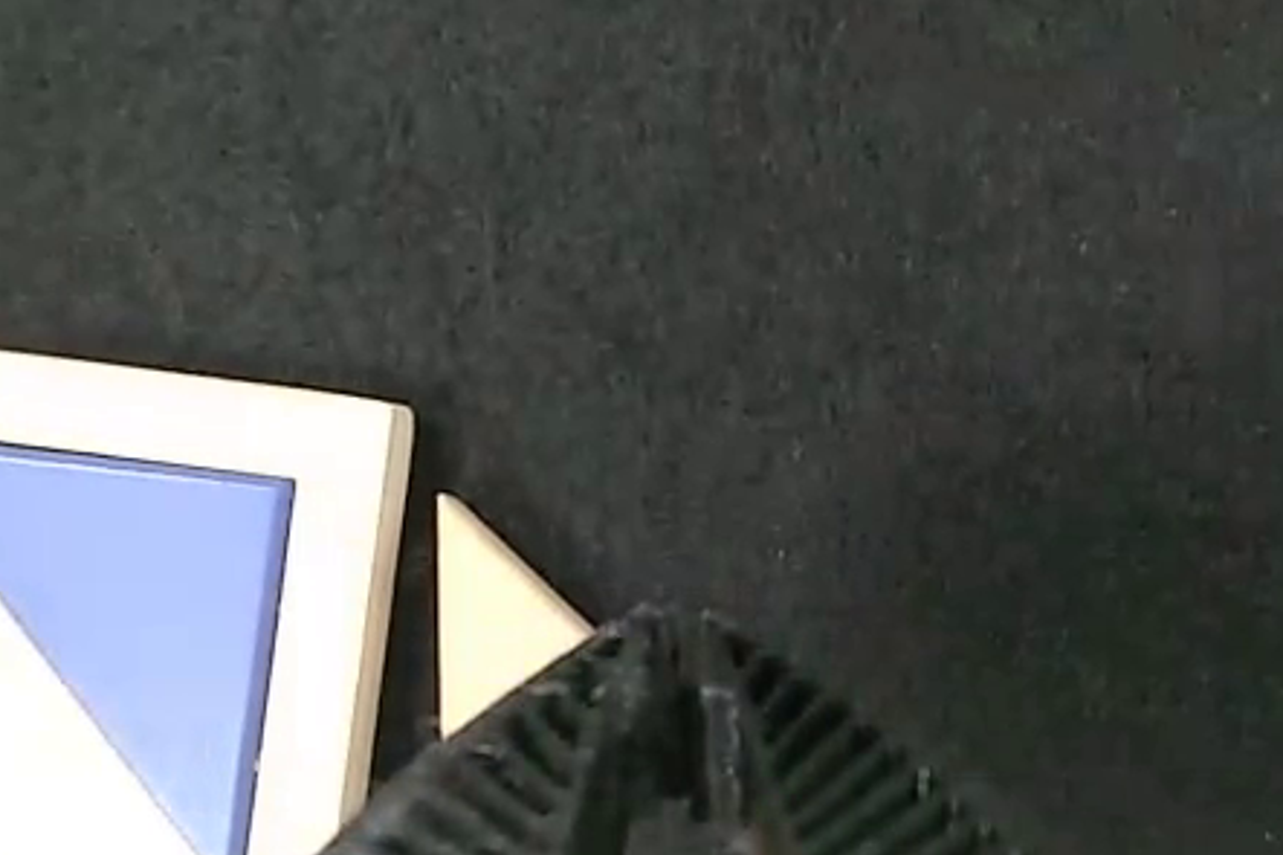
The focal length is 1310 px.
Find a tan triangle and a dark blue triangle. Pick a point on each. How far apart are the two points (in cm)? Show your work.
Tan triangle: at (502, 621), depth ≈ 15.5 cm
Dark blue triangle: at (137, 569), depth ≈ 15.7 cm
Difference across the image ≈ 4.4 cm
Depth difference = 15.7 - 15.5 = 0.2 cm
Total distance = √(difference across the image² + depth difference²) = √(4.4² + 0.2²) = 4.4 cm
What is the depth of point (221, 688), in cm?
15.6
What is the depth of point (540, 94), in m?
0.165
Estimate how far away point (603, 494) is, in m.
0.162
